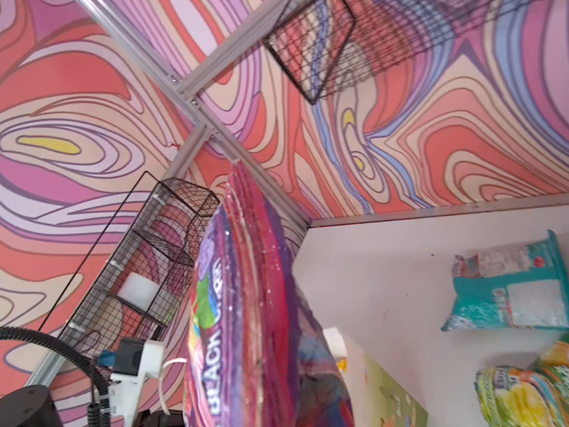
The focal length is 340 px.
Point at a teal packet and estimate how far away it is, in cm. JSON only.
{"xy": [511, 283], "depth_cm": 47.0}
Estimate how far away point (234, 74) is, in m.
0.69
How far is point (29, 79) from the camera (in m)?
0.62
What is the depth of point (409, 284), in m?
0.62
